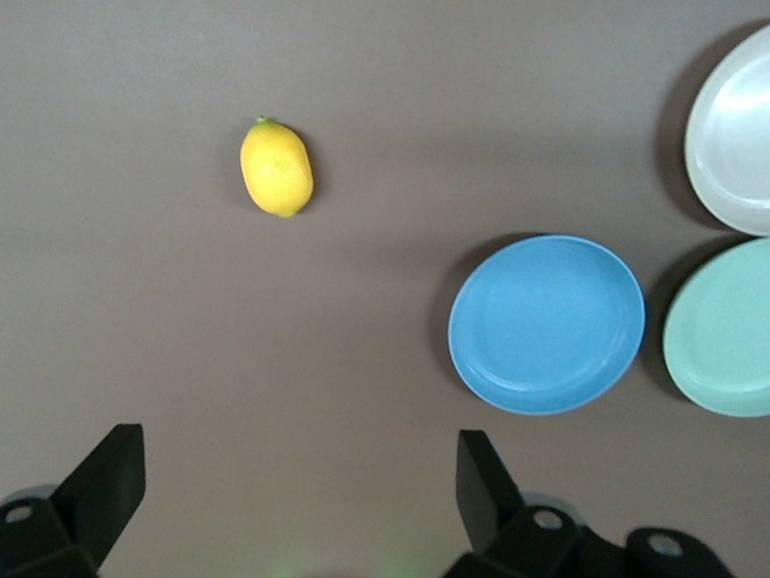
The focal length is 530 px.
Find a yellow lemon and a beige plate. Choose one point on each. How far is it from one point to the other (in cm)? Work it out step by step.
Yellow lemon: pixel (276, 168), depth: about 46.8 cm
Beige plate: pixel (736, 153), depth: about 50.0 cm
Offset across the image: about 43.2 cm
Depth offset = 50.0 - 46.8 = 3.2 cm
Distance = sqrt(offset across the image^2 + depth offset^2) = sqrt(43.2^2 + 3.2^2) = 43.3 cm
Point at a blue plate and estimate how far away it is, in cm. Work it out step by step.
Location: (546, 324)
Edge pixels: (456, 370), (635, 280)
Apparent size = sqrt((635 - 456)^2 + (370 - 280)^2) = 200 px
Physical size: about 20.0 cm
Distance = focal length * physical size / apparent size = 530 * 20.0 / 200 = 53.0 cm
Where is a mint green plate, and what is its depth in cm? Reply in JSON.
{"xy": [729, 331], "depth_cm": 55.2}
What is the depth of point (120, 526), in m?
0.138
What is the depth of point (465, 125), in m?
0.510
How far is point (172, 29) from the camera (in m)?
0.493
